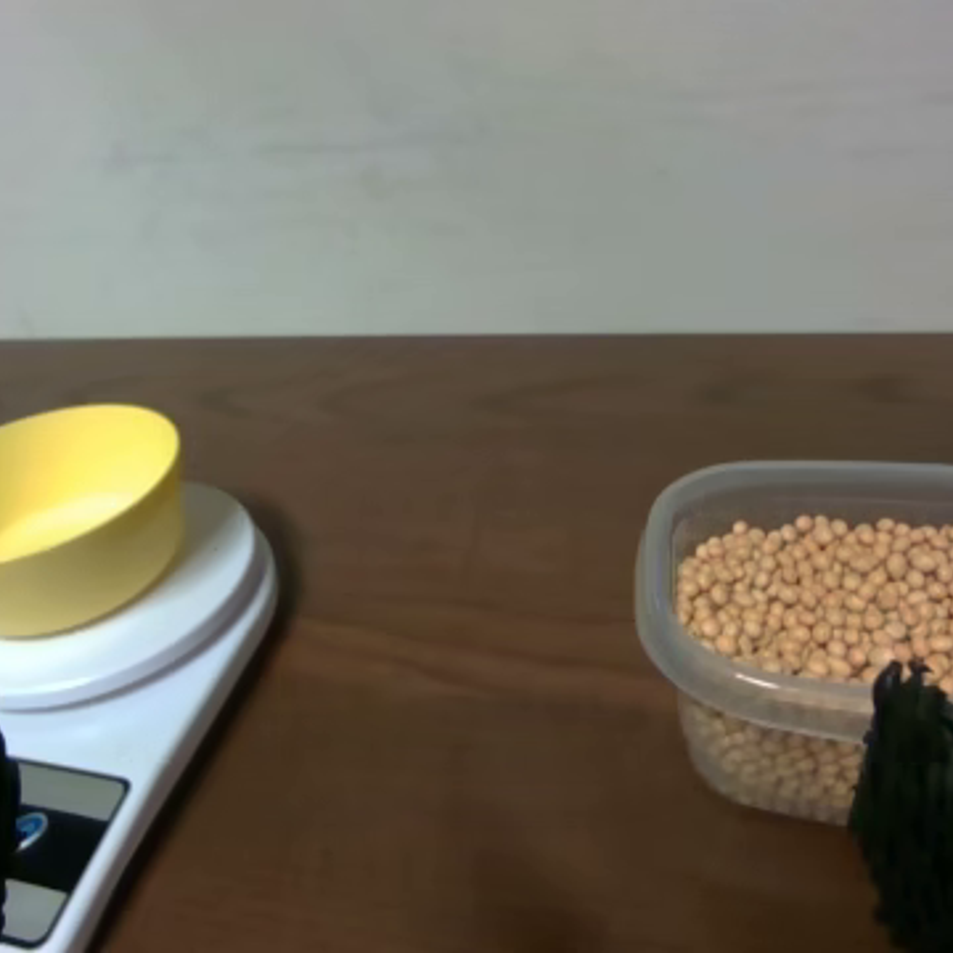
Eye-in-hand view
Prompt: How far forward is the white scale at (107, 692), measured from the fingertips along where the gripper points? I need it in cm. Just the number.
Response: 17.4

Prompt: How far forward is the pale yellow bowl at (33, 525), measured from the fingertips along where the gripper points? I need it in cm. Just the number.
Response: 26.4

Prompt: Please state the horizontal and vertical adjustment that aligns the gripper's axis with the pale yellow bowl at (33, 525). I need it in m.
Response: left: 0.174 / down: 0.108

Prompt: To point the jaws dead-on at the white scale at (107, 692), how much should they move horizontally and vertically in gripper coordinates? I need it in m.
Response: left: 0.113 / down: 0.128

